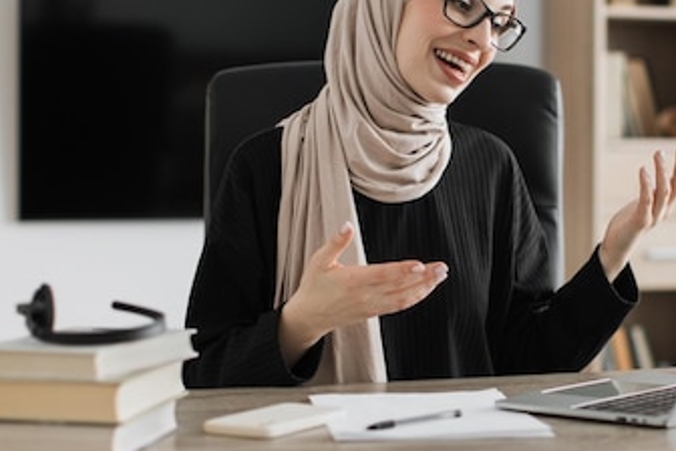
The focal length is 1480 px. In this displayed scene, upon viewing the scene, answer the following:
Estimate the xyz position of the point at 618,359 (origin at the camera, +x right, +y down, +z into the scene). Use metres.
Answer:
(0.71, 0.34, 3.71)

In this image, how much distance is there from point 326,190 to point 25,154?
5.80 ft

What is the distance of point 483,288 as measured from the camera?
2.05 m

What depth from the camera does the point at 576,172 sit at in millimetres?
3667

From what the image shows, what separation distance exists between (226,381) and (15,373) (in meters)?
0.47

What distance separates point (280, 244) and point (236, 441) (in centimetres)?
58

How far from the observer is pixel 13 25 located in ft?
11.8

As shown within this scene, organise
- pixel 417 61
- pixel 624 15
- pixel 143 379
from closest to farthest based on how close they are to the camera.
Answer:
pixel 143 379, pixel 417 61, pixel 624 15

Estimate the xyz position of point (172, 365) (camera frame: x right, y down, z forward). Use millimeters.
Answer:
(-161, 137, 1462)

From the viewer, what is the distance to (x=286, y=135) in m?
2.04

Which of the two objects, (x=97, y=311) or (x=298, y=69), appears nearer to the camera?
(x=298, y=69)

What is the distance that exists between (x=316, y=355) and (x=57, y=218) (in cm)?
193

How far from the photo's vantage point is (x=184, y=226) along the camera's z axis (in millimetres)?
3681

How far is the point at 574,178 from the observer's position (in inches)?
145

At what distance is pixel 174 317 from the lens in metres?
3.68

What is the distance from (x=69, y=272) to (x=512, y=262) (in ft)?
5.76

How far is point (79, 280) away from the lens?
363 cm

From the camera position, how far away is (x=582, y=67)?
3640mm

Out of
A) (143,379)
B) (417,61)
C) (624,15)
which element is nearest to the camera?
(143,379)

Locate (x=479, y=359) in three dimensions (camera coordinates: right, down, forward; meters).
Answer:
(0.19, 0.18, 2.03)

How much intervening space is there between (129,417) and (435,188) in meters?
0.81

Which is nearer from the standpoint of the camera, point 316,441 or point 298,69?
point 316,441
